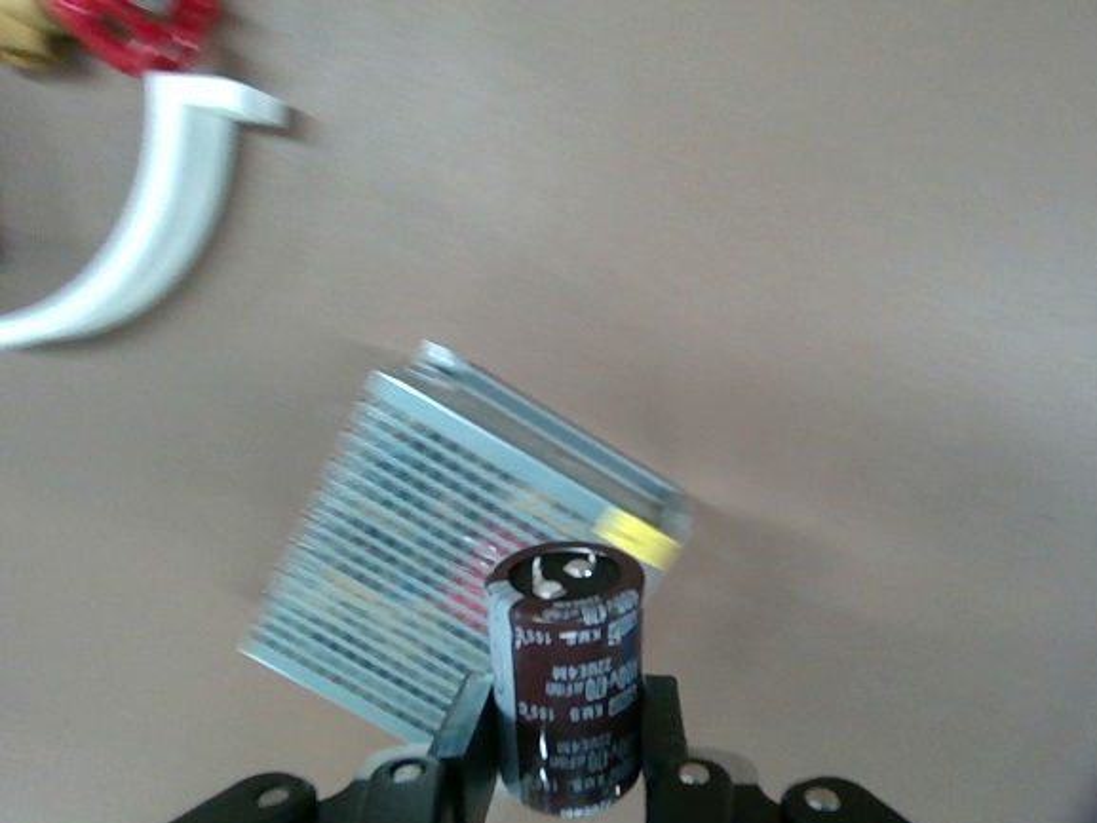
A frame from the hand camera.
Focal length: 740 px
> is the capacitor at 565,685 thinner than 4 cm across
Yes.
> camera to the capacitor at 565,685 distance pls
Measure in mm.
136
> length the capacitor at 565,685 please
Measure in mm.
54
